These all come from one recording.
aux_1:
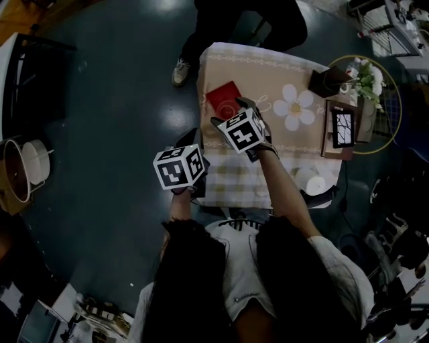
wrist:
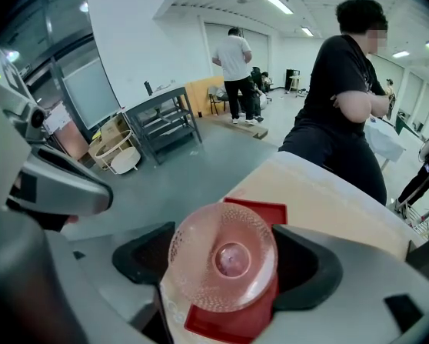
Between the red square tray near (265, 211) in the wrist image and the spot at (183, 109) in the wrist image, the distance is 1.63 metres.
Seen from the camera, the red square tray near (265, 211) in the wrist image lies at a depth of 0.17 metres.
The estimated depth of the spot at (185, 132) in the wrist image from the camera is 1.65 metres.
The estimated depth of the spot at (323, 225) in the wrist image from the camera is 0.13 metres.
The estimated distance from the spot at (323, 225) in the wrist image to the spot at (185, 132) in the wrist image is 1.77 metres.
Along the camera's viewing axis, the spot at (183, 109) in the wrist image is 1.44 metres out.
